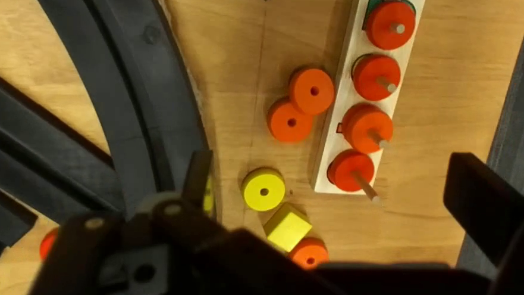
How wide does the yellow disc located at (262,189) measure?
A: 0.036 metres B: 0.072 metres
A
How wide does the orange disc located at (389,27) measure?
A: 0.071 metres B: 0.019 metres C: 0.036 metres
C
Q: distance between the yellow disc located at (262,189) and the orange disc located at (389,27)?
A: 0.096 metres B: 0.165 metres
B
